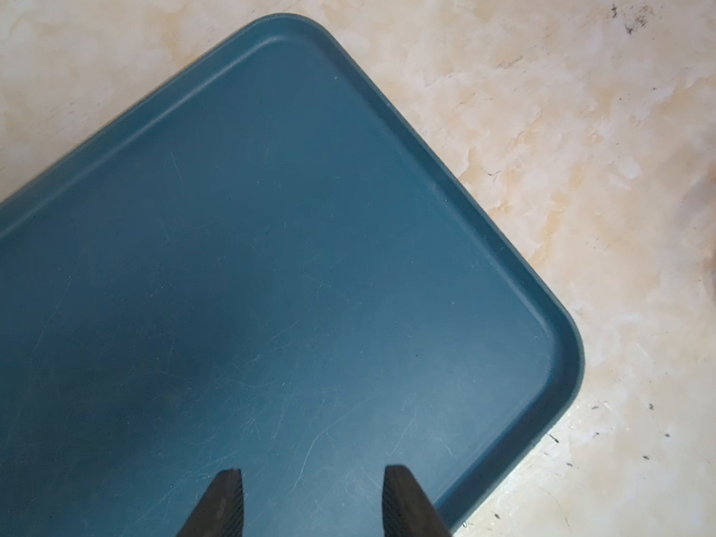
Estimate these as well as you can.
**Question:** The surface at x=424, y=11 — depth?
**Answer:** Looks like 26.2 cm.

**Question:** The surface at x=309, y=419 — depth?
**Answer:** Looks like 20.4 cm.

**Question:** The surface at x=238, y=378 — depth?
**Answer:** Looks like 20.1 cm.

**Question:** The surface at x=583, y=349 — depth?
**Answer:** Looks like 22.5 cm.

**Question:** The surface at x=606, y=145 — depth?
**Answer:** Looks like 26.5 cm.

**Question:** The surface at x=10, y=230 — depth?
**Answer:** Looks like 19.4 cm.

